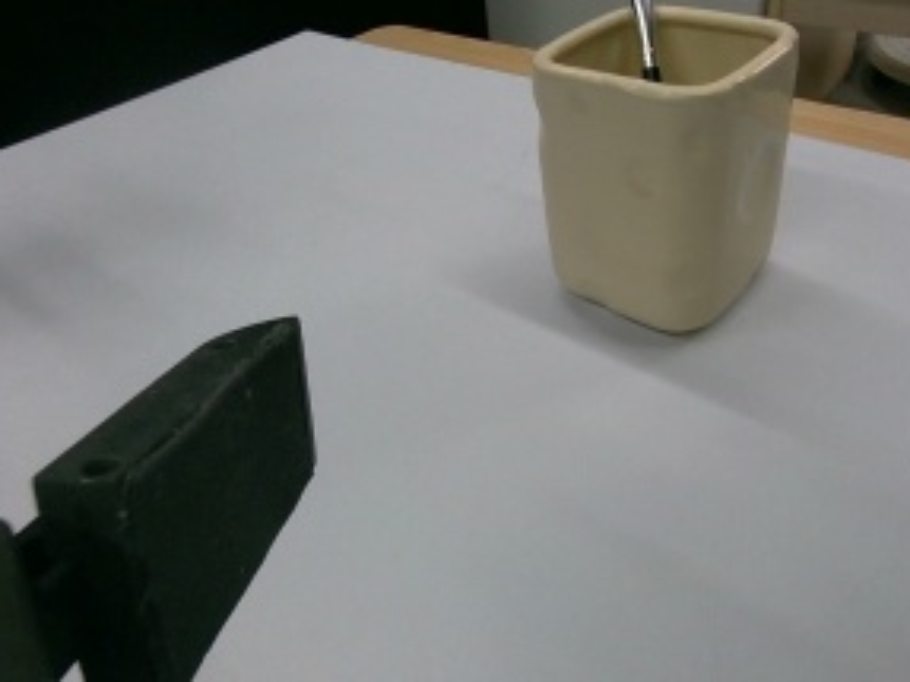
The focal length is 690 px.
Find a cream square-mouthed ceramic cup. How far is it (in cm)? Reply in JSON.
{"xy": [664, 150], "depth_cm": 22.6}
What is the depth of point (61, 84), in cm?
108.9
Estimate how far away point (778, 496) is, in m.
0.22
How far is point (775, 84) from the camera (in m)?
0.24
